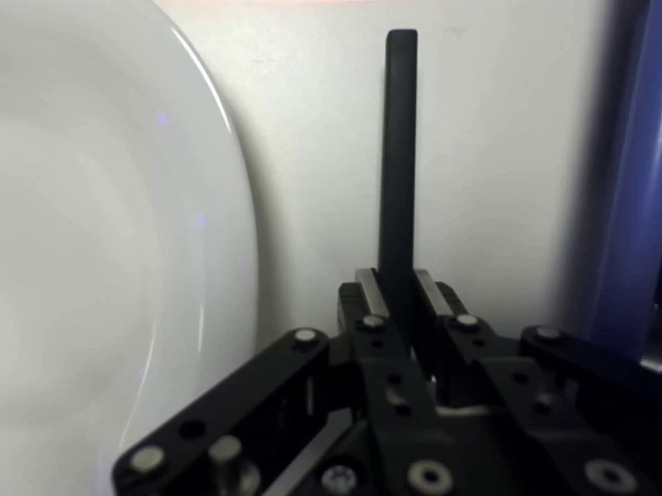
1. what is distance of the tray located at (641,206) to the camera
A) 623mm
B) 284mm
C) 130mm
D) 1364mm
C
2. distance camera the utensil located at (400,151)
A) 164mm
B) 106mm
A
3. If you stretched a string from the utensil located at (400,151) straight to the tray located at (641,206), how long would it be?
A) 71mm
B) 38mm
A
4. How much farther away does the spot at (238,49) sit than the spot at (629,122)?
A) 16mm
B) 34mm
C) 8mm
B
5. camera to the spot at (37,282) distance pls
A) 171mm
B) 257mm
A
